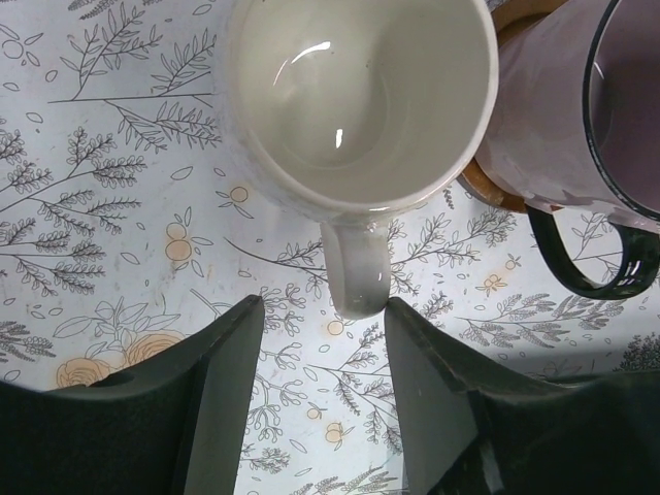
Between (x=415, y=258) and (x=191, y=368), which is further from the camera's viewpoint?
(x=415, y=258)

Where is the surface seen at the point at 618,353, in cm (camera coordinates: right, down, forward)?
(18.5, 6.5, 25.6)

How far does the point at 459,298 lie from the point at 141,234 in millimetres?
176

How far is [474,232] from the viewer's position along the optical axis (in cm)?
22.5

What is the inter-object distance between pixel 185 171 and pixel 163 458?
0.519 ft

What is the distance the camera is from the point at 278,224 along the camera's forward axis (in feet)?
0.685

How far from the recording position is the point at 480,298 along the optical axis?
0.234 meters

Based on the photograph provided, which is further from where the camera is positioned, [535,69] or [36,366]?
[36,366]

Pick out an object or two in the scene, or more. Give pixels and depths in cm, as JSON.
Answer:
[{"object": "cream-white cup", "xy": [361, 93], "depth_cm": 19.1}, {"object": "brown coaster", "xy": [486, 191], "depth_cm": 20.9}, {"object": "mauve cup", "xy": [547, 134], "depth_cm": 13.9}]

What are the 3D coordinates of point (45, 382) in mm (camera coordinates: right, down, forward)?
(-150, 68, 208)

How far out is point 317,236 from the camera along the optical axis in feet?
0.697

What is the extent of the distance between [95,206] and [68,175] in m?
0.018

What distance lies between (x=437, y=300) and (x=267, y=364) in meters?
0.103

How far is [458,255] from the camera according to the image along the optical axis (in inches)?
8.91

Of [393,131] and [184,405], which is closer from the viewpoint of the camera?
[184,405]

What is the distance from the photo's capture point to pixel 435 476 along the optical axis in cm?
8.0

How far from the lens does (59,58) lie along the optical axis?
17.9 cm

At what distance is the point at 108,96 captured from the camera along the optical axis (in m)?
0.185
